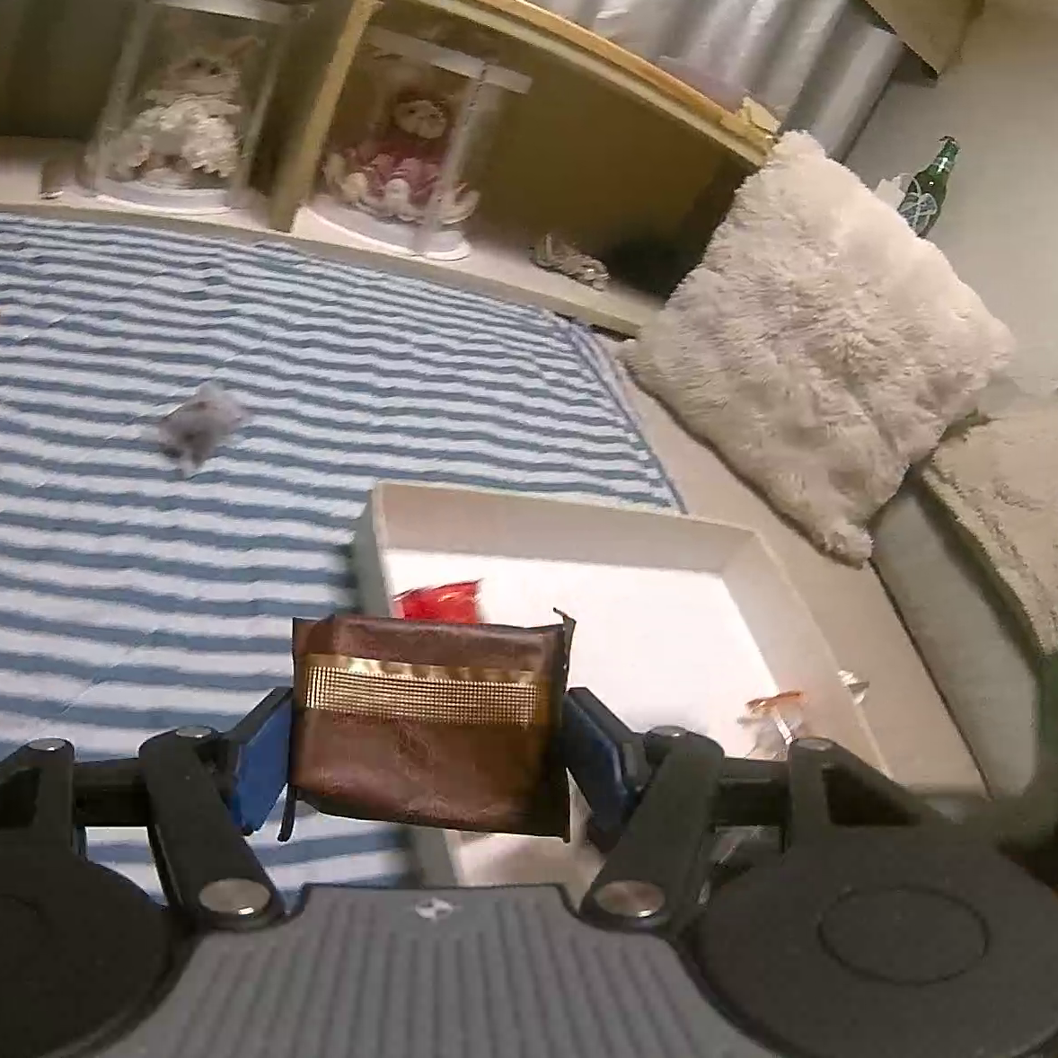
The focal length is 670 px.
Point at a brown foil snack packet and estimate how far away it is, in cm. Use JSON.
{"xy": [426, 727], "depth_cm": 12.8}
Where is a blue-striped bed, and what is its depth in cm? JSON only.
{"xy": [75, 592], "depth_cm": 28.7}
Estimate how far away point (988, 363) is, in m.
0.539
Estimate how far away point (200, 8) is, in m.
0.401
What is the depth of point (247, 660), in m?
0.312
